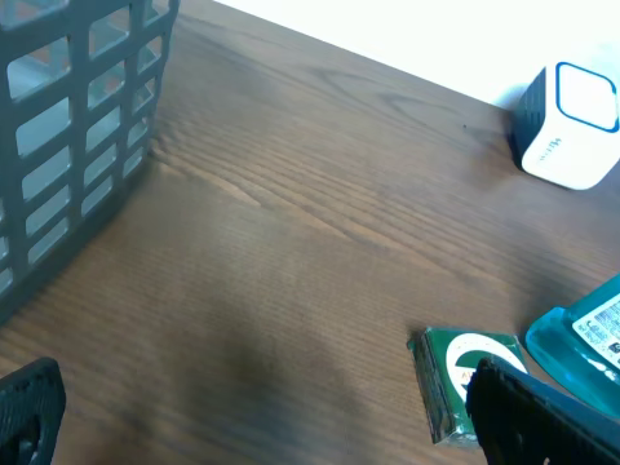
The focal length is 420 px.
### Up or down, going by the wrist camera, to point the end effector at the basket located at (4,88)?
up

### The green box located at (448,349) within 90 millimetres of the fingers' ends? Return a boolean.
false

### how far left-right is the bottle located at (601,341) relative to the hand
I need it in mm.
right 204 millimetres

### How far forward until the jaws are level with the bottle located at (601,341)? I need it in mm.
126 millimetres

### so is the basket located at (4,88) left of the tool tip or what
Return a boolean.
true

### The basket located at (4,88): how far in front of the fingers, along the direction the hand points? I need it in mm.
54 millimetres

